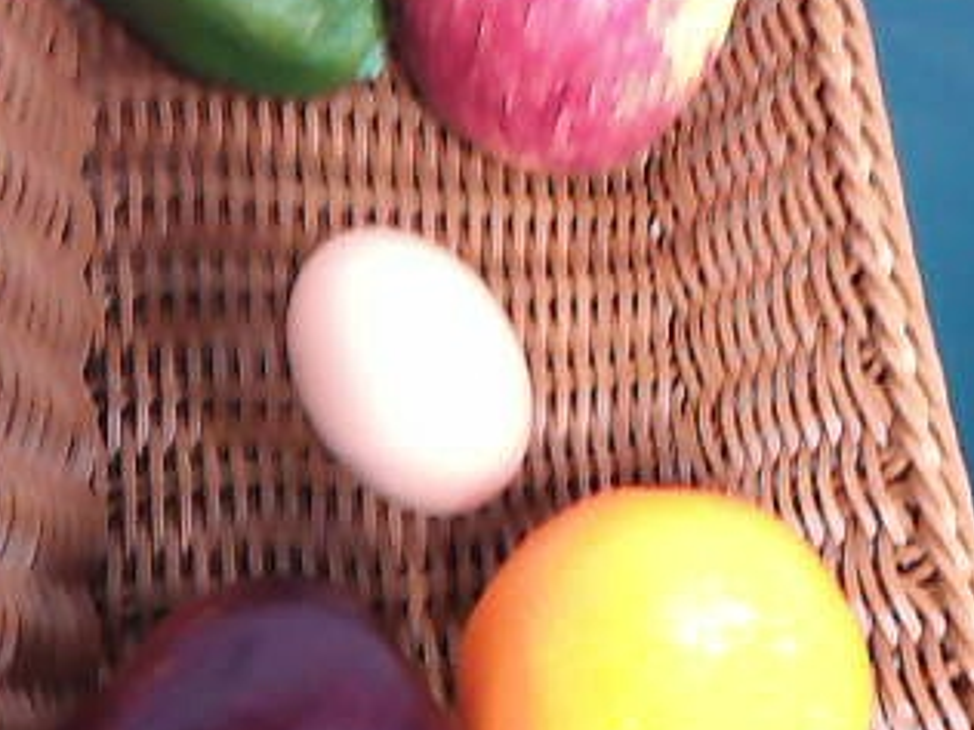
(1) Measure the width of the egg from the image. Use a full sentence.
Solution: The estimated width of the egg is 1.7 in.
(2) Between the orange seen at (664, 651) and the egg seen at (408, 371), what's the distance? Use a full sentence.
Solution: The 3D distance between the orange seen at (664, 651) and the egg seen at (408, 371) comes to 2.9 in.
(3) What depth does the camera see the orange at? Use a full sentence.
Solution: Seen from the camera, the orange lies at a depth of 9.6 in.
